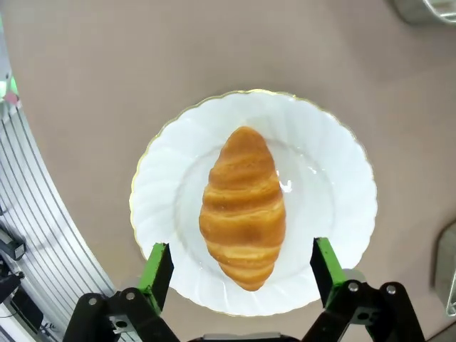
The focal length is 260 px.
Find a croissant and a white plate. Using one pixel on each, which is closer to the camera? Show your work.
Croissant: pixel (242, 206), depth ≈ 18.1 cm
White plate: pixel (335, 185), depth ≈ 20.9 cm
Comparison: 18.1 < 20.9
Closer to the camera: croissant
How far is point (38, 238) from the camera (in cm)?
44.4
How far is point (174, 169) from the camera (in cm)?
21.3
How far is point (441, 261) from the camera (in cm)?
22.0
